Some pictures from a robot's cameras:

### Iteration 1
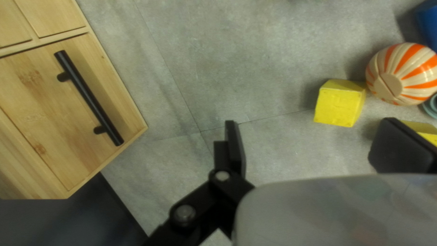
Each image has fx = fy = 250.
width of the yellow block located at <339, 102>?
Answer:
1.7in

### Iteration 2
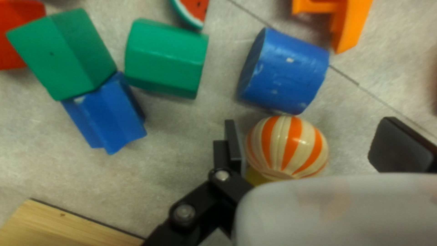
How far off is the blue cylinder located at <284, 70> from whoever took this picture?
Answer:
5.3in

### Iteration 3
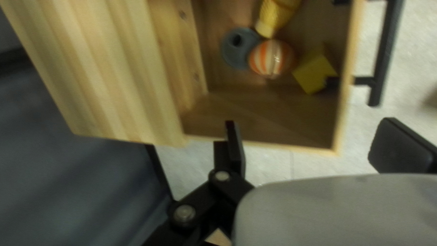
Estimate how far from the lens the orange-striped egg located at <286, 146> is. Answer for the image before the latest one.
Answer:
5.7in
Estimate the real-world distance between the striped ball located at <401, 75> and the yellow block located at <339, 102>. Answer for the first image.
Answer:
2.2in
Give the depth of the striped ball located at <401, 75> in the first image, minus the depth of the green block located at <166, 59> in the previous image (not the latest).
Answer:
2.7in
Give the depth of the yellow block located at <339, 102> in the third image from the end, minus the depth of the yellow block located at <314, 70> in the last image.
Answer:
-1.9in
